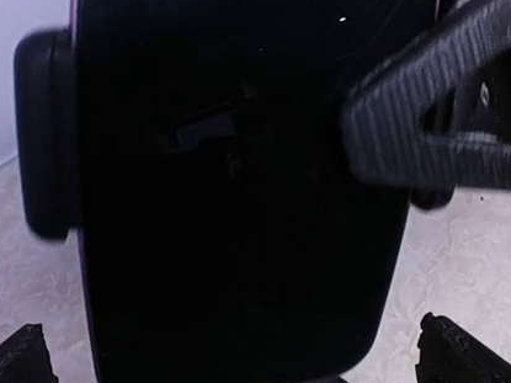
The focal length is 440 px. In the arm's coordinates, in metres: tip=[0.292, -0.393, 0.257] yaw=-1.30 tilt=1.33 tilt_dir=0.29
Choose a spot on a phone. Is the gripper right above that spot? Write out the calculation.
Phone: pixel (240, 108)
Going straight down, the gripper lands at: (234, 350)
Gap right in the picture ≈ 0.005 m
Gap up in the picture ≈ 0.019 m
Picture right, in the arm's axes = (cos(yaw), sin(yaw)) = (cos(-1.30), sin(-1.30)) = (0.267, -0.964)
Picture up, in the arm's axes = (-sin(yaw), cos(yaw)) = (0.964, 0.267)
Move = gap right · picture right + gap up · picture up = 0.005 · (0.267, -0.964) + 0.019 · (0.964, 0.267) = (0.020, 0.000) m
Goal = tip + move = (0.292, -0.393) + (0.020, 0.000) = (0.312, -0.393) m
Distance to move = √(0.020² + 0.000²) = 0.02000 m
Lined up (within 0.02 m)? 0.02000 ≥ 0.02, so no
